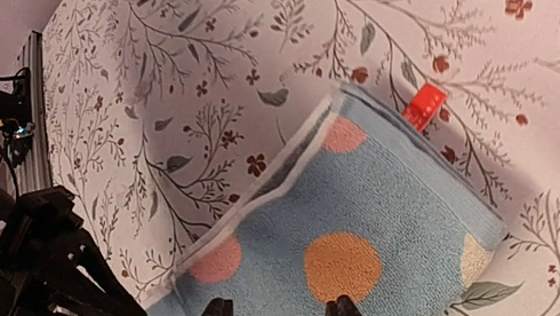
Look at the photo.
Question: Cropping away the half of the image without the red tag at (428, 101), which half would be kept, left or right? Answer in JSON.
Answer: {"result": "right"}

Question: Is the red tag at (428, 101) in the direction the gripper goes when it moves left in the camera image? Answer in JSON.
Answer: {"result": "no"}

